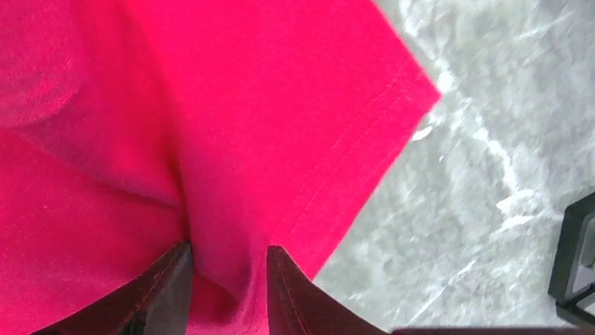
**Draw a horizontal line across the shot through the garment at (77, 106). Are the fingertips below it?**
yes

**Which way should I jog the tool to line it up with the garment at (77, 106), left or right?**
left

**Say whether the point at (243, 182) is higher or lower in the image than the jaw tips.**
higher

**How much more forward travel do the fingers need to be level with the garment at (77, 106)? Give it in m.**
0.009

